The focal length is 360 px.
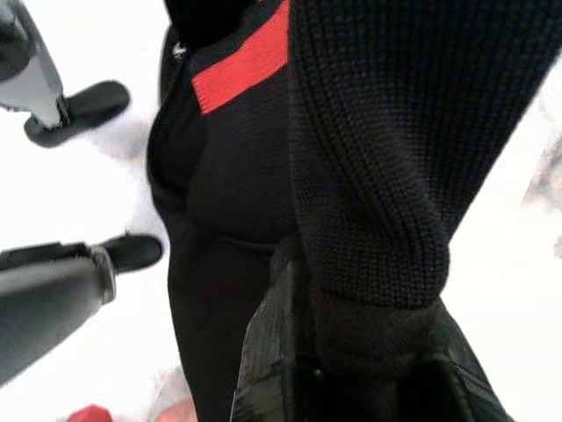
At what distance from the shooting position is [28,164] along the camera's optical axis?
24.79 inches

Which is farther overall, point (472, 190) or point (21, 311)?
point (21, 311)

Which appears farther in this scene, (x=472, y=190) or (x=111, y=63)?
(x=111, y=63)

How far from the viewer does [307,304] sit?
0.06 meters

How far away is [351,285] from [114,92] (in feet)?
2.25

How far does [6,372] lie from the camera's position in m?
0.22

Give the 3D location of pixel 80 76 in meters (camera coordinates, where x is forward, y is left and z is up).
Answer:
(0.633, 0.363, 0.241)

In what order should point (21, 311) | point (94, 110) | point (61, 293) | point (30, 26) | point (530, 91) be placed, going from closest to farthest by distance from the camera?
point (530, 91) < point (21, 311) < point (61, 293) < point (30, 26) < point (94, 110)

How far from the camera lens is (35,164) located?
24.88 inches

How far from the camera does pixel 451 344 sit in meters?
0.06

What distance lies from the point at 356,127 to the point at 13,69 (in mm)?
437

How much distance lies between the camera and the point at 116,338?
25.84 inches

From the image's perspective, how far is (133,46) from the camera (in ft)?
2.11

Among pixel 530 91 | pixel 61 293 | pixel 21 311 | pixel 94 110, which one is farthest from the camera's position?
pixel 94 110

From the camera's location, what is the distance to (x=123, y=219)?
668mm

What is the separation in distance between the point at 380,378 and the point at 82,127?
2.286 feet

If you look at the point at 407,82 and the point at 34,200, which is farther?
the point at 34,200

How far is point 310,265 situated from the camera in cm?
6.3

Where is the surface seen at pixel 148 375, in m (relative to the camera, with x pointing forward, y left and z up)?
(0.680, 0.255, -0.324)

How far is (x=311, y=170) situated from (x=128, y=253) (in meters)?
0.60

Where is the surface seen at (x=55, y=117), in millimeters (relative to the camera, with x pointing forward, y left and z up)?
(548, 352, 144)

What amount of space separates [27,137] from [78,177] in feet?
0.34
